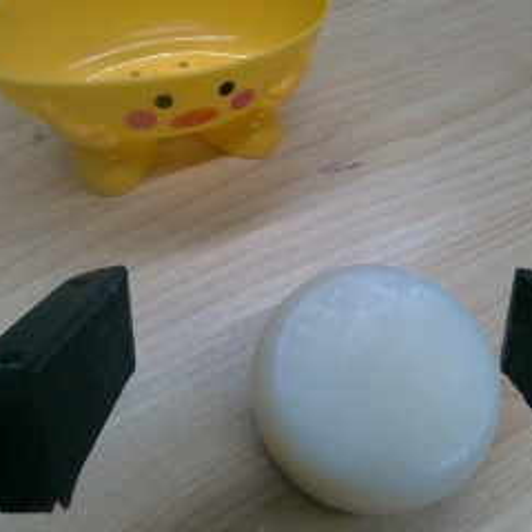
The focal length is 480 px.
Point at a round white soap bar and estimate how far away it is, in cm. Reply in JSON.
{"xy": [377, 386], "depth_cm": 12.0}
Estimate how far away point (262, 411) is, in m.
0.123
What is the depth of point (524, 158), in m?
0.220
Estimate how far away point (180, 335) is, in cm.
16.2
